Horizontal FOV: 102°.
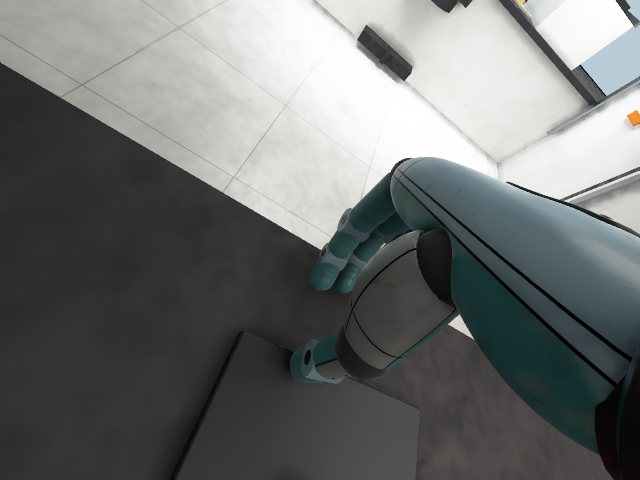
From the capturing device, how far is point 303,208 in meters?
1.220

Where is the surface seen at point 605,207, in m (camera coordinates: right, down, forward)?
(1.785, -0.203, 1.627)

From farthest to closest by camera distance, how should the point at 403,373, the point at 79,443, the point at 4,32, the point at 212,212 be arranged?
1. the point at 4,32
2. the point at 403,373
3. the point at 212,212
4. the point at 79,443

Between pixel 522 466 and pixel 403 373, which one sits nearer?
pixel 403 373

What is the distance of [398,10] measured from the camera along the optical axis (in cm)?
193.2

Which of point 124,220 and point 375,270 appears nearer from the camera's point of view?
point 375,270

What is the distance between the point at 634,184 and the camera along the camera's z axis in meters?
1.559

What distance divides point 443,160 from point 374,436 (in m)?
0.187

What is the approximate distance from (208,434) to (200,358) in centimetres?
4.0

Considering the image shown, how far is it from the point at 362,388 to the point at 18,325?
0.668ft

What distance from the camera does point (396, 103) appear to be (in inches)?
81.74

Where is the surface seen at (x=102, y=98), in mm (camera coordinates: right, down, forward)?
(-801, -521, 958)

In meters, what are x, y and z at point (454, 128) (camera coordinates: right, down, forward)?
(1.270, -1.053, 2.457)

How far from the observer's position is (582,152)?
6.351ft

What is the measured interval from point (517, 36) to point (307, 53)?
1511 millimetres

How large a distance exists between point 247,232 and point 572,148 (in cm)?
280.3

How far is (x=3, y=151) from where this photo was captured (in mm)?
153

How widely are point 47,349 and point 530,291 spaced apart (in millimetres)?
202

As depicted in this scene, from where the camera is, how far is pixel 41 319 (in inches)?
5.29

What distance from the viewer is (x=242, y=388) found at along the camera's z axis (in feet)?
0.510

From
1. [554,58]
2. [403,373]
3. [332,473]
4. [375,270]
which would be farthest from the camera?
[554,58]

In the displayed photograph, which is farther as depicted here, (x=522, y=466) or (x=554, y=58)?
(x=554, y=58)

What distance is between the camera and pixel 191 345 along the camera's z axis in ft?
0.530
